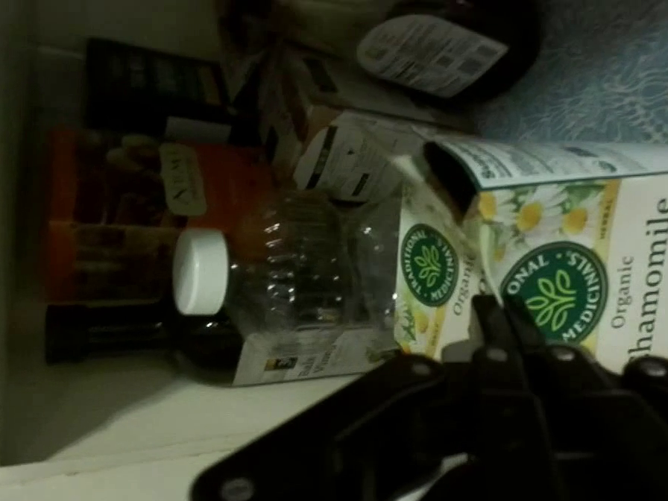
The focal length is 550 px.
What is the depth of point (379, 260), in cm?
29.8
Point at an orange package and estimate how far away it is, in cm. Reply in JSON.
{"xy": [152, 209], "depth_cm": 31.5}
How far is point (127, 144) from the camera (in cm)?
33.9
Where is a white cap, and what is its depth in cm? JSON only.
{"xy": [201, 272], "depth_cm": 24.1}
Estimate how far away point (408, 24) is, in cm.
30.3
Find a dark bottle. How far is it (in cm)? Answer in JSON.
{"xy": [115, 331], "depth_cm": 28.9}
